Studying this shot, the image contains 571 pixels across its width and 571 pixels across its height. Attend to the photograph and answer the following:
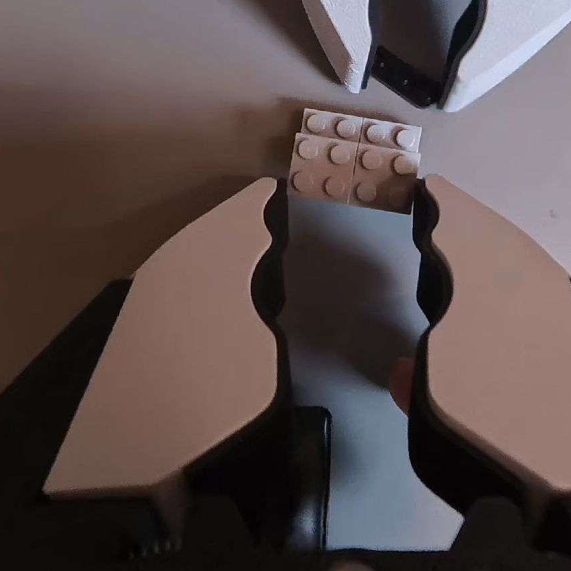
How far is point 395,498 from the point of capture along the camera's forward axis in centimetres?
15.5

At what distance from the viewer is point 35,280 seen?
16.3 centimetres

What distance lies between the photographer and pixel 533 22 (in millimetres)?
105

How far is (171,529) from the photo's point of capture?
72 mm

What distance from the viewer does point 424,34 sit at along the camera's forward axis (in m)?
0.14

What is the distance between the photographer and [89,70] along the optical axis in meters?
0.16

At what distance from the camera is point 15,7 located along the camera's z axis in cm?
15.7

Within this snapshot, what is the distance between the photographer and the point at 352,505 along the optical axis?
15.7 centimetres
